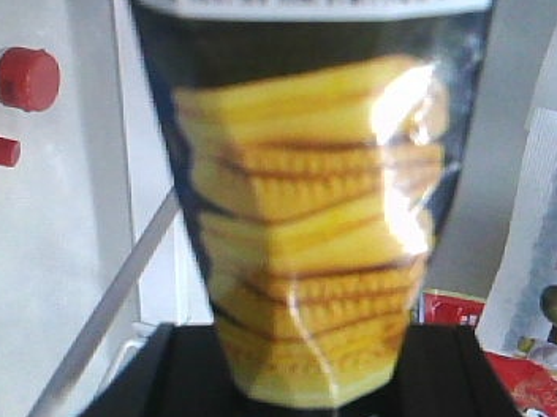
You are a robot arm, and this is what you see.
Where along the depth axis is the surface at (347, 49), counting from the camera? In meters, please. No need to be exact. 0.07
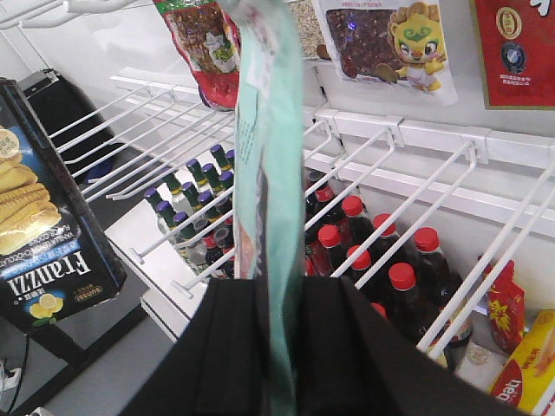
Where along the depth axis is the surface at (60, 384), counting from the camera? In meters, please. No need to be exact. 1.55
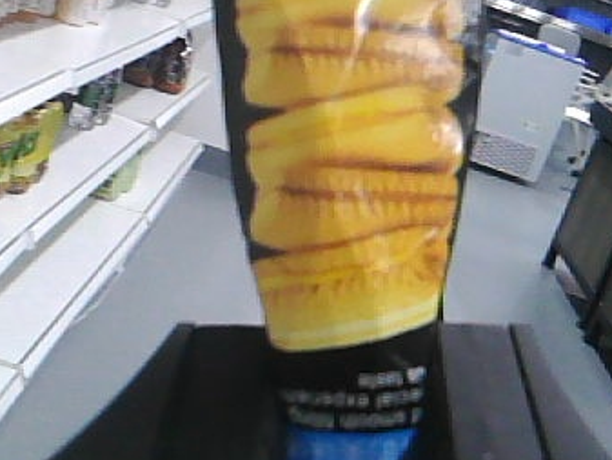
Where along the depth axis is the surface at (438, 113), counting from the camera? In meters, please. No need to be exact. 0.09
